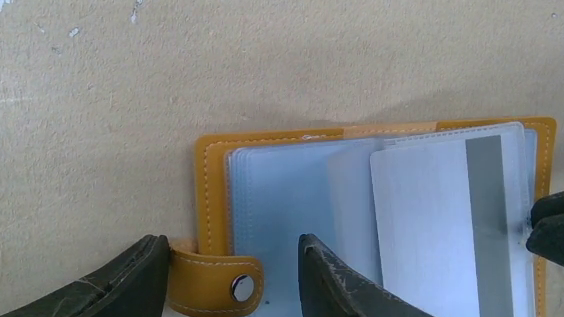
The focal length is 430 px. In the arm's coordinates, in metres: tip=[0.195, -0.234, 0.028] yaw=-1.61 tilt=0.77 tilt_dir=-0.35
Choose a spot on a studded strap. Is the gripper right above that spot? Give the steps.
Studded strap: at (219, 283)
Spot straight below the gripper: (229, 242)
Offset right in the image ≈ -0.006 m
Offset up in the image ≈ -0.011 m
Image right, in the arm's axes = (cos(yaw), sin(yaw)) = (cos(-1.61), sin(-1.61)) = (-0.039, -0.999)
Image up, in the arm's axes = (-sin(yaw), cos(yaw)) = (0.999, -0.039)
Move = offset right × image right + offset up × image up = -0.006 × (-0.039, -0.999) + (-0.011) × (0.999, -0.039) = (-0.011, 0.006) m
Target = tip + move = (0.195, -0.234) + (-0.011, 0.006) = (0.184, -0.228) m
Length of the move = √((-0.011)² + 0.006²) = 0.013 m
Lined up (within 0.02 m)? 0.013 < 0.02, so yes
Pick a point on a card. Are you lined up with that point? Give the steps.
Card: at (434, 228)
Spot straight below the gripper: (229, 242)
Offset right in the image ≈ 0.082 m
Offset up in the image ≈ 0.001 m
Image right, in the arm's axes = (cos(yaw), sin(yaw)) = (cos(-1.61), sin(-1.61)) = (-0.039, -0.999)
Image up, in the arm's axes = (-sin(yaw), cos(yaw)) = (0.999, -0.039)
Move = offset right × image right + offset up × image up = 0.082 × (-0.039, -0.999) + 0.001 × (0.999, -0.039) = (-0.002, -0.082) m
Target = tip + move = (0.195, -0.234) + (-0.002, -0.082) = (0.193, -0.316) m
Length of the move = √((-0.002)² + (-0.082)²) = 0.082 m
Lined up (within 0.02 m)? 0.082 ≥ 0.02, so no
